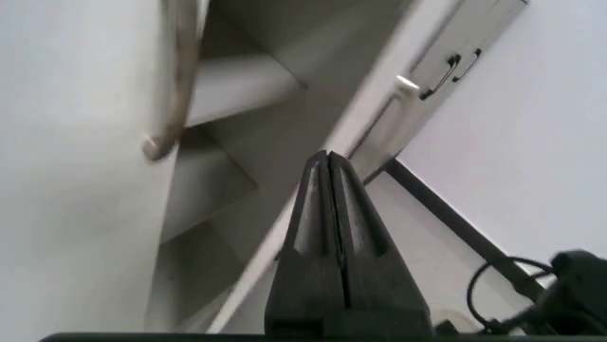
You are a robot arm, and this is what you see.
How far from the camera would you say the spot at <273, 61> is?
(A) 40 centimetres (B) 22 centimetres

(A) 40 centimetres

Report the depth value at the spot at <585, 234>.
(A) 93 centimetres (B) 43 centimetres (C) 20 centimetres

(A) 93 centimetres

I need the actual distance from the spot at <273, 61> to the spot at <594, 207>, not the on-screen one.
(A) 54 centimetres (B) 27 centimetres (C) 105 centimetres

(C) 105 centimetres

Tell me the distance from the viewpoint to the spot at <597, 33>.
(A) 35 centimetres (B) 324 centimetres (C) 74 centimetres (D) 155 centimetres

(C) 74 centimetres

